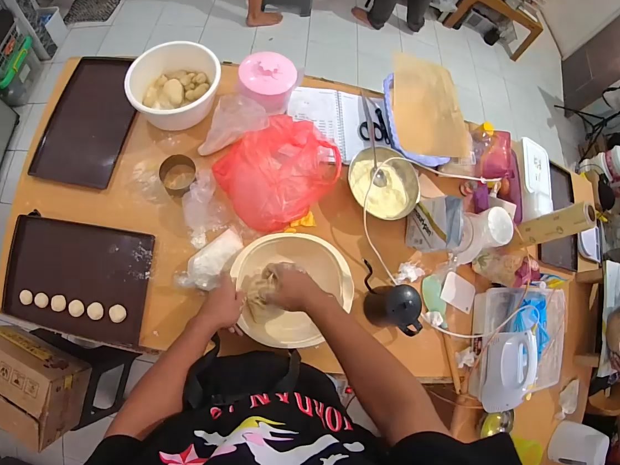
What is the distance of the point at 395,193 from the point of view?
2.523ft

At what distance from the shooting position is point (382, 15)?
179.0cm

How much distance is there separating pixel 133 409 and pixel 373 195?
0.630 m

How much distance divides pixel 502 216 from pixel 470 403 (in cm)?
47.1

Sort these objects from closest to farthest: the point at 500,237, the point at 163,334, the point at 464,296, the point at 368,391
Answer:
the point at 368,391, the point at 163,334, the point at 500,237, the point at 464,296

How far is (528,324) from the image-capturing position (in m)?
0.693

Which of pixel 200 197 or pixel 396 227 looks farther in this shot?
pixel 396 227

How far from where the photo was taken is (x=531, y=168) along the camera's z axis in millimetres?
840

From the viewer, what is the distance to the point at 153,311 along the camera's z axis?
62.9 centimetres

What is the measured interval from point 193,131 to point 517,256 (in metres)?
0.817

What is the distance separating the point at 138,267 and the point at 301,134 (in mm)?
453

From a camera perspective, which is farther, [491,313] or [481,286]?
[481,286]

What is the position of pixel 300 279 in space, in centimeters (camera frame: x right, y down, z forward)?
(-1.6, 8.2, 58.8)

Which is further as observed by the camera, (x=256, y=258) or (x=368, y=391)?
(x=256, y=258)

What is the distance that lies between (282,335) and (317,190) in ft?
0.982

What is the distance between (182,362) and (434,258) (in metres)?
0.635

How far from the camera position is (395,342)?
735mm

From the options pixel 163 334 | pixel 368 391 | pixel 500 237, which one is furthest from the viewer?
pixel 500 237

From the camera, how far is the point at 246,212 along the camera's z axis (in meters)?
0.672

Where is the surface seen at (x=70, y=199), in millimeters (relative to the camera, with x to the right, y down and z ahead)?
(-546, -85, 644)

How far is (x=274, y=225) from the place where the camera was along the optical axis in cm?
70.1

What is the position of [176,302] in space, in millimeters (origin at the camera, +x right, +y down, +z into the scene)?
(-272, 144, 651)

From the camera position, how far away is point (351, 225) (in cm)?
76.4
